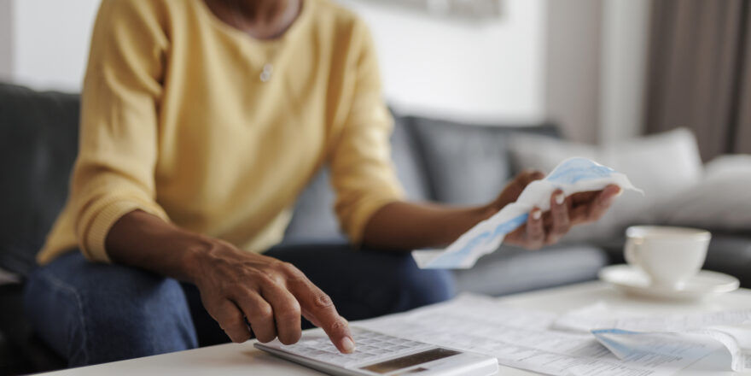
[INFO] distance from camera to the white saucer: 101 centimetres
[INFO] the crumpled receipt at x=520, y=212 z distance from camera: 91 centimetres
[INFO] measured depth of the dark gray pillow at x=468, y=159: 198 centimetres
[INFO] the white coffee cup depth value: 103 centimetres
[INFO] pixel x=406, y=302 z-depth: 103 centimetres
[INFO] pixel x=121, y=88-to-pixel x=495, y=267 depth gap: 54 centimetres
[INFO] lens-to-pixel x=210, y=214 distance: 110 centimetres
